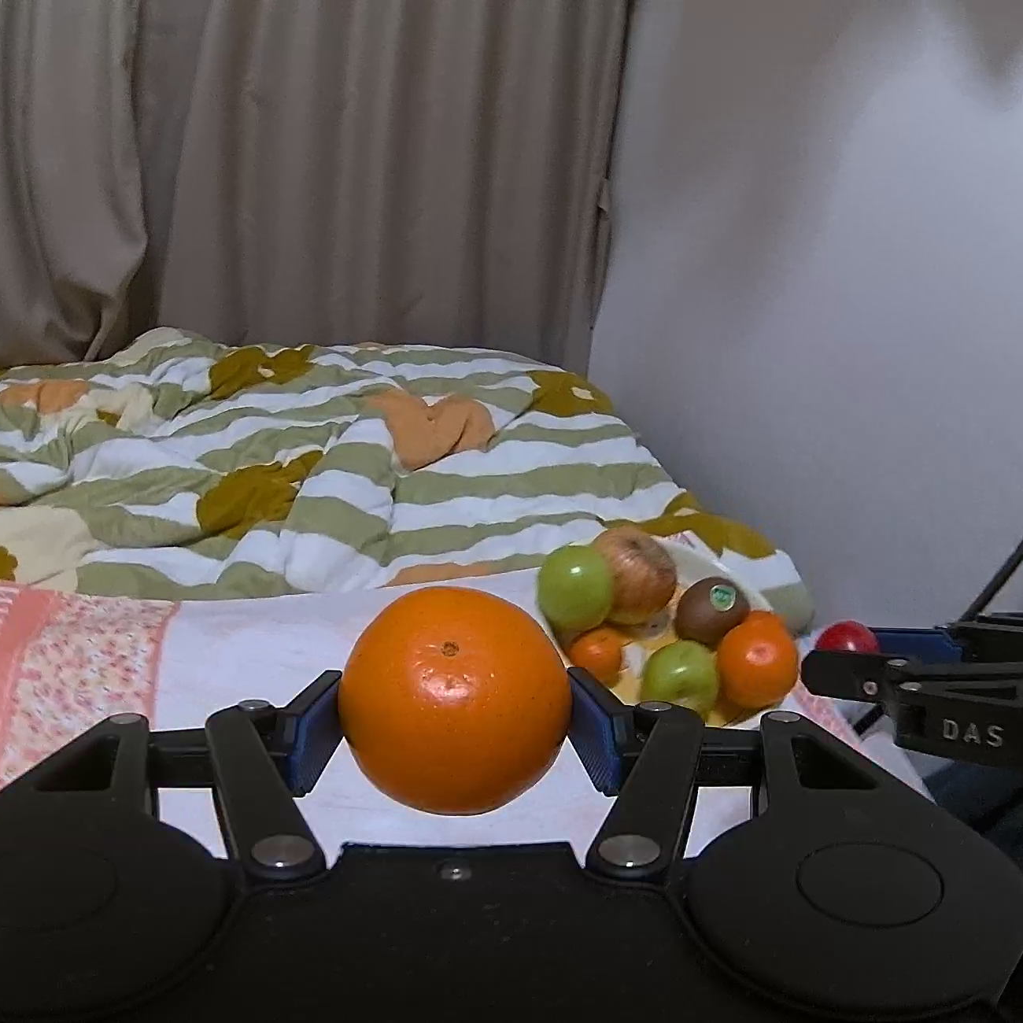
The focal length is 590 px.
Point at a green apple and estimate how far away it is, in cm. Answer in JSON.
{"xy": [576, 581], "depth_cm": 36.8}
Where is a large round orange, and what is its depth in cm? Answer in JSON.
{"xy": [454, 690], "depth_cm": 12.0}
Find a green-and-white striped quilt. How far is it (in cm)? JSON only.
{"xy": [182, 467], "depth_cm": 82.1}
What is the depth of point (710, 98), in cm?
83.3
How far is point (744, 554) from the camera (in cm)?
66.8
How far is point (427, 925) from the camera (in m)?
0.051
